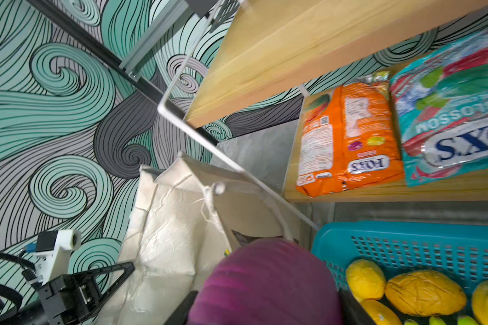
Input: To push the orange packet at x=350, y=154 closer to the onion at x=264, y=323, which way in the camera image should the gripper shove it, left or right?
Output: left
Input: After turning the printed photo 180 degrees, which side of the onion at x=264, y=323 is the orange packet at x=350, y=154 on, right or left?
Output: left
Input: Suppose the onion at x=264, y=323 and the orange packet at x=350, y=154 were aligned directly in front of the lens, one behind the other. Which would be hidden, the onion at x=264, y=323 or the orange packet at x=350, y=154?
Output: the orange packet
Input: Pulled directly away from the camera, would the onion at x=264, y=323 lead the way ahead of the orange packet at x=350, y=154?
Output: no
